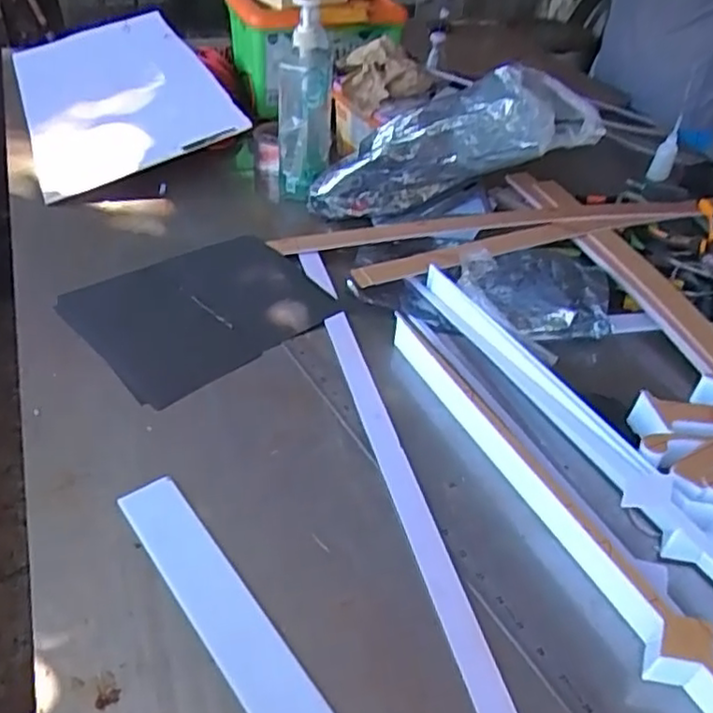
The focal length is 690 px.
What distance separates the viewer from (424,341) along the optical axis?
81.9 centimetres

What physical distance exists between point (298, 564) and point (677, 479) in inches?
14.15

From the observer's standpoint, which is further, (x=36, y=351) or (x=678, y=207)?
(x=678, y=207)

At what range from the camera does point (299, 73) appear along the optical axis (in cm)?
97.1

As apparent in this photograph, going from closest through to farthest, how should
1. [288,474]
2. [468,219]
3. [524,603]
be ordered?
1. [524,603]
2. [288,474]
3. [468,219]

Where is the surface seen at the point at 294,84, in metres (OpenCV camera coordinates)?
(-0.090, -0.394, 1.002)

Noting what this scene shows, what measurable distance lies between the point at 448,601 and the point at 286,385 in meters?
0.289

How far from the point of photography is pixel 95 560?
1.938 feet

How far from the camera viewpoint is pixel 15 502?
155.6cm

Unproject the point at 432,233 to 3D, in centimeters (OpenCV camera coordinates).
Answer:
(11.0, -17.8, 99.8)

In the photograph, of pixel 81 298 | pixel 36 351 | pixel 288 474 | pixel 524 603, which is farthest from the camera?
pixel 81 298

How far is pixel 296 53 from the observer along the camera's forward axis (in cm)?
96.3

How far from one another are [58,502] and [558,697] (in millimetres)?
457

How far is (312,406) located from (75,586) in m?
0.278

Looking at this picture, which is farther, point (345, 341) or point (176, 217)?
point (176, 217)

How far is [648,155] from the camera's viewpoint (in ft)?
3.946

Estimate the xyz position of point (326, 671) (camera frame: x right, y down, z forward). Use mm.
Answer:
(-24, 245, 537)

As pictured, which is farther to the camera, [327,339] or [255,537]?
[327,339]

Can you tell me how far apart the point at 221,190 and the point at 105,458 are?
2.005 ft

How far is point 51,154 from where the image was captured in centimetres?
118.5

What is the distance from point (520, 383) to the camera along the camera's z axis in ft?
2.543

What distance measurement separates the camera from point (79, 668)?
0.518 meters

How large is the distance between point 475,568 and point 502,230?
53.3 centimetres
